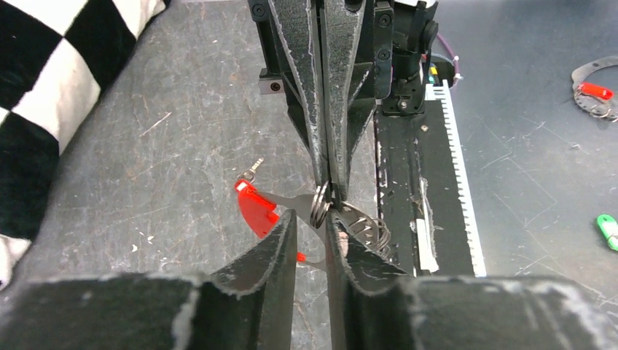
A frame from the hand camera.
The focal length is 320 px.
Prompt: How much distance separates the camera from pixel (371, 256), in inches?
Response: 3.5in

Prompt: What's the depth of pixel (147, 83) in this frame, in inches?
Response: 24.5in

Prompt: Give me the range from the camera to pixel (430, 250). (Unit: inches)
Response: 16.3in

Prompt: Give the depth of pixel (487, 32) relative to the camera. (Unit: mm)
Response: 612mm

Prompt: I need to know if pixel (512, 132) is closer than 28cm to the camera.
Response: no

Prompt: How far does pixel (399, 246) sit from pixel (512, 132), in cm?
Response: 26.7cm

